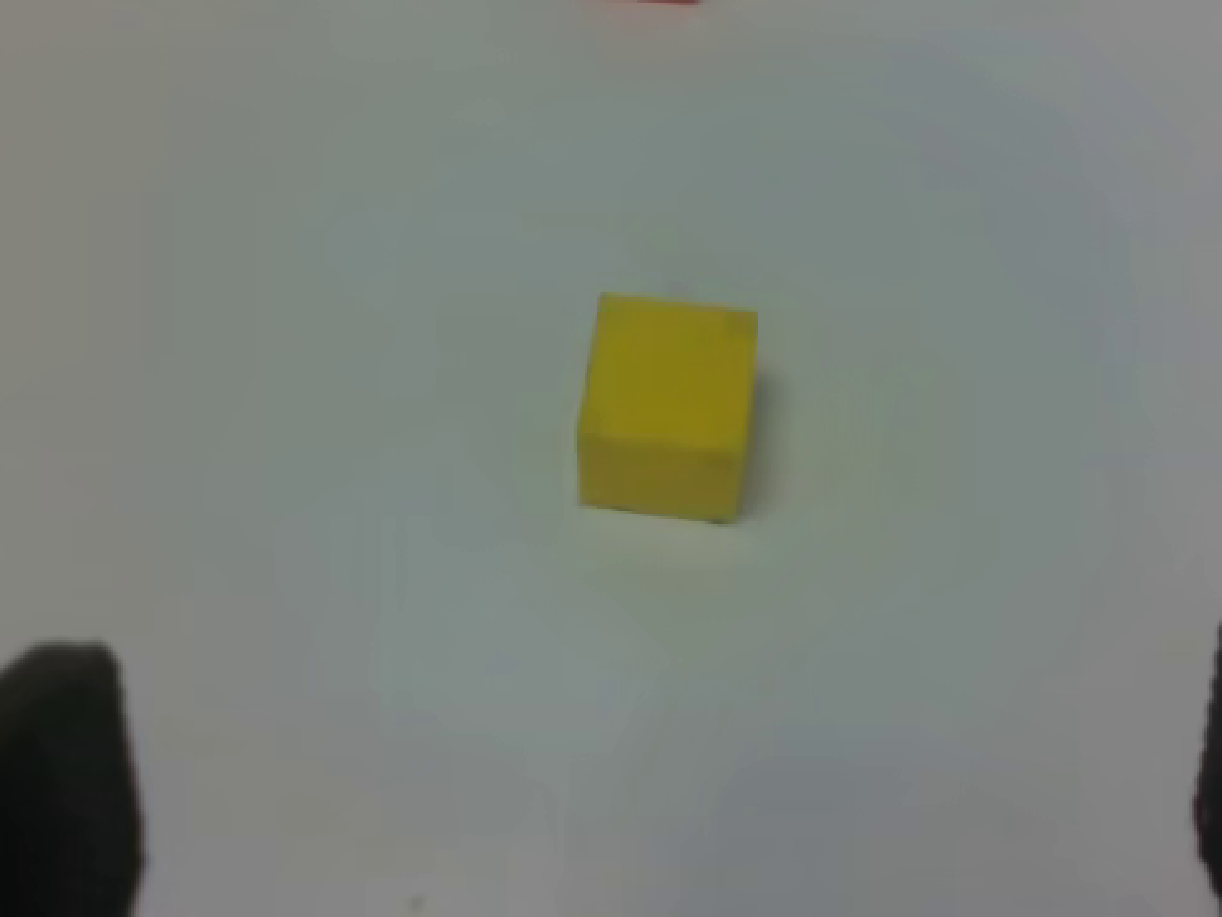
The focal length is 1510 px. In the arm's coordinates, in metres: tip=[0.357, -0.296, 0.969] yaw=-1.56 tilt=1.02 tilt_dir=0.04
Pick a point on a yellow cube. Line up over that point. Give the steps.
Yellow cube: pixel (666, 411)
Going straight down, the gripper lands: below the picture
Offset right in the picture ≈ 0.005 m
Offset up in the picture ≈ 0.149 m
Picture right, in the arm's axes = (cos(yaw), sin(yaw)) = (cos(-1.56), sin(-1.56)) = (0.011, -1.000)
Picture up, in the arm's axes = (-sin(yaw), cos(yaw)) = (1.000, 0.011)
Move = offset right · picture right + offset up · picture up = 0.005 · (0.011, -1.000) + 0.149 · (1.000, 0.011) = (0.149, -0.003) m
Target = tip + move = (0.357, -0.296) + (0.149, -0.003) = (0.506, -0.299) m
Length of the move = √(0.149² + (-0.003)²) = 0.149 m
Lined up already (within 0.02 m)? 0.149 ≥ 0.02, so no
